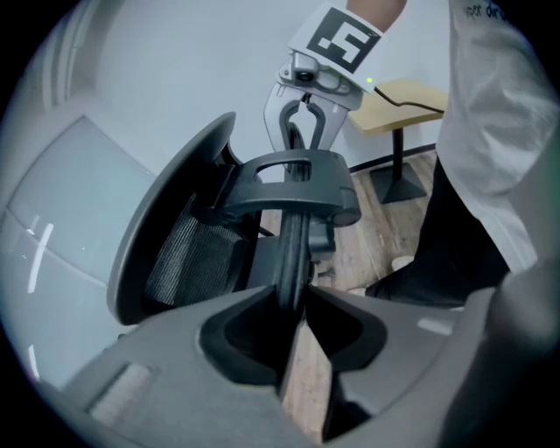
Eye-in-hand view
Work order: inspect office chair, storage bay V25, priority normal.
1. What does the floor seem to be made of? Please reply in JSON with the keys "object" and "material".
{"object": "floor", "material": "wood or wood-look planks"}
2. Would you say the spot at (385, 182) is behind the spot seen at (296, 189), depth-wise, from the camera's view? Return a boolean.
true
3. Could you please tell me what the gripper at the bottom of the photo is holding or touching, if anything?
The gripper appears to be holding a dark, bar-like part between its jaws.
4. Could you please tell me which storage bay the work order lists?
Bay V25
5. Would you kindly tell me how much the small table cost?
The photo can't show its price.
